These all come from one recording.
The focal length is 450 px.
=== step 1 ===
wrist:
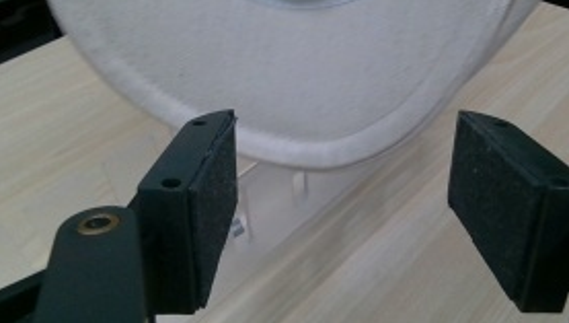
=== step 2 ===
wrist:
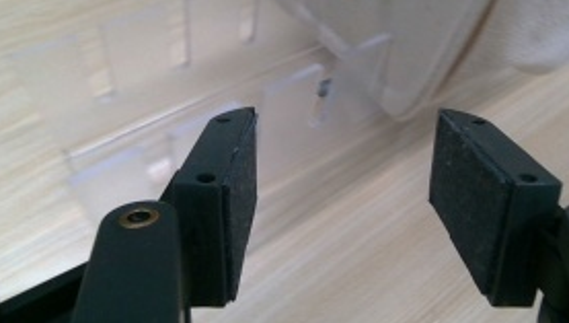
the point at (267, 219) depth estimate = 21.7 cm
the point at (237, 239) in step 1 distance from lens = 22.4 cm
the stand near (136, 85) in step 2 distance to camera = 21.8 cm
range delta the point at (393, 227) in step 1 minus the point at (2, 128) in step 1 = -10.6 cm
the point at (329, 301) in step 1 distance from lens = 23.3 cm
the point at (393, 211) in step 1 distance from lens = 26.7 cm
